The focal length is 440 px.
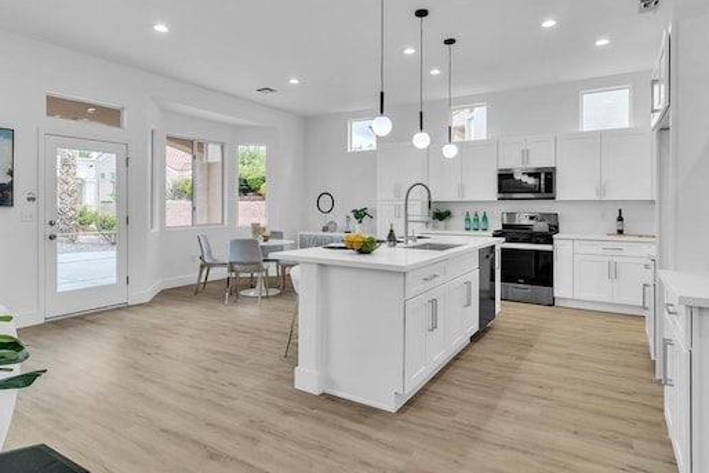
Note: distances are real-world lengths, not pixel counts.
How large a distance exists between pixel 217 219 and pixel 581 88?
5901 millimetres

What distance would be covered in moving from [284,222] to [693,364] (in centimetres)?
700

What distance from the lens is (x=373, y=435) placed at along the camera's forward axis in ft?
7.84

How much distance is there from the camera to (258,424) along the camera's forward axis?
2.50 m

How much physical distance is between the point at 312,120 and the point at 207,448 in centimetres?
695

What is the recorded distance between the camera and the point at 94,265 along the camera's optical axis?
512 centimetres

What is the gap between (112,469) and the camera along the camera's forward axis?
206cm

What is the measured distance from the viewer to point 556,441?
233 cm

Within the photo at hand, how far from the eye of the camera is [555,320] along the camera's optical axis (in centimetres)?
483

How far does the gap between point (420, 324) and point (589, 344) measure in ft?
6.92

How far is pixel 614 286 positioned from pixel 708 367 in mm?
3974

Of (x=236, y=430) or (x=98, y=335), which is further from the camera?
(x=98, y=335)

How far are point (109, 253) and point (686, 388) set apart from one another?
551cm

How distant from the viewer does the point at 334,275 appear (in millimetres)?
2857

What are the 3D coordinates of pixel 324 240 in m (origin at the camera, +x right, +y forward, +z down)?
(-0.48, 7.19, 0.06)

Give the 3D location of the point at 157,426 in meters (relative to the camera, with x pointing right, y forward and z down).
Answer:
(-1.09, 2.47, 1.05)

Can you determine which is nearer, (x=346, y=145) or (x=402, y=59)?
(x=402, y=59)

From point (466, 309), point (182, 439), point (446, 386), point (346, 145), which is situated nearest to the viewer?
point (182, 439)

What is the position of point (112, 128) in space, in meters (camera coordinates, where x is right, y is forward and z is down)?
(-2.86, 5.19, -1.27)

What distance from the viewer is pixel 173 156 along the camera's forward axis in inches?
273

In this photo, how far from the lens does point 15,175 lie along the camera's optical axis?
4334 millimetres

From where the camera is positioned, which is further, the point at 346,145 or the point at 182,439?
the point at 346,145

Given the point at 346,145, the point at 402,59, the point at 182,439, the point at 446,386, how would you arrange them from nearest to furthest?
the point at 182,439 → the point at 446,386 → the point at 402,59 → the point at 346,145
